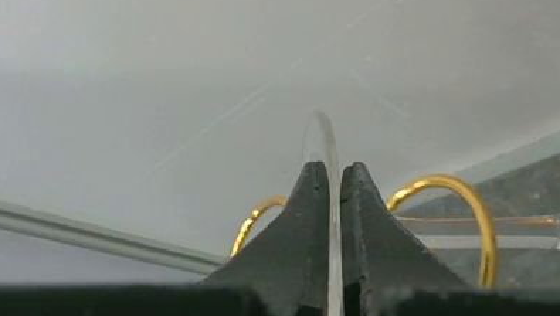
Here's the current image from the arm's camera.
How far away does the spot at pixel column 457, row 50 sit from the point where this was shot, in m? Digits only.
0.468
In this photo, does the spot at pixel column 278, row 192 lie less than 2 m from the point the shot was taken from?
yes
